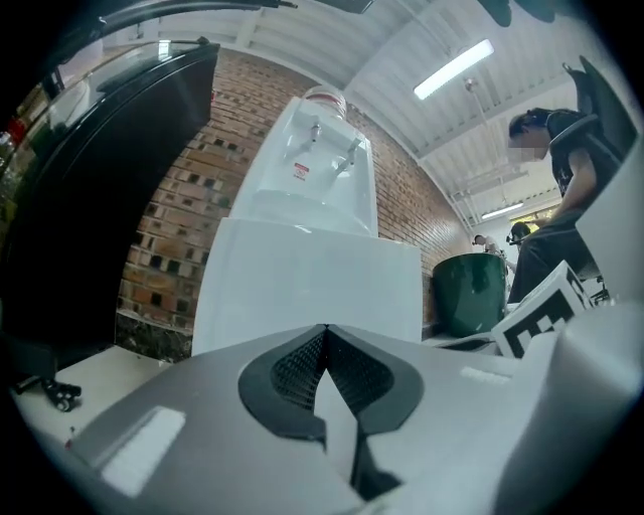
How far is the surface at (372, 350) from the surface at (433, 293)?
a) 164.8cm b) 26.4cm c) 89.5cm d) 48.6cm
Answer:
a)
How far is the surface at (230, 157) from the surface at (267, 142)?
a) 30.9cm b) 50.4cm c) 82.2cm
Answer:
b)
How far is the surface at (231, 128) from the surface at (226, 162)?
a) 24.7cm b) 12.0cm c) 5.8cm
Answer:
a)
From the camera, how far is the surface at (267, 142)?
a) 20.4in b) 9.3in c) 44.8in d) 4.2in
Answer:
b)
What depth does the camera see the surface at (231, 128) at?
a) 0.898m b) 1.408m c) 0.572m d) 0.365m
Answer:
c)
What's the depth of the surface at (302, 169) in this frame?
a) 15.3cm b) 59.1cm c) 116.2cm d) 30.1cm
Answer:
d)
